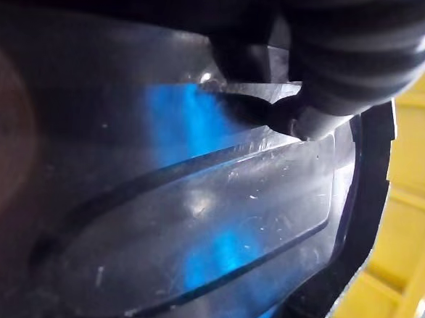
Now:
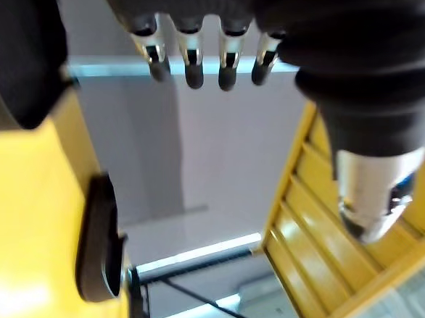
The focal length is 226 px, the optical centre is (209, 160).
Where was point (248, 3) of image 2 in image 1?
on the gripper
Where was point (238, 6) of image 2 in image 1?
on the gripper
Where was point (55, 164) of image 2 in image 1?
out of view
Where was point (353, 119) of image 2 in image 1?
on the gripper
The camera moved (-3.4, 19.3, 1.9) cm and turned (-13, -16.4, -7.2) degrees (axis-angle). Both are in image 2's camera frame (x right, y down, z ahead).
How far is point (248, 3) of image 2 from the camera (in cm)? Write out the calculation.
In image 1: it moves with the camera, so can't triangulate
Depth by eye ≈ 5.7 cm
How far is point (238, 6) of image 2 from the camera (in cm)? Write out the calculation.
In image 1: it moves with the camera, so can't triangulate
Depth by eye ≈ 6.1 cm
